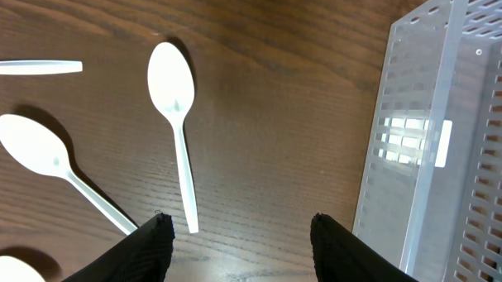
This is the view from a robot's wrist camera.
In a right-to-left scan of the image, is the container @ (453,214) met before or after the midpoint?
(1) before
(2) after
1

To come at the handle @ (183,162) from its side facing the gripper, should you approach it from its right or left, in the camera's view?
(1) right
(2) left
1

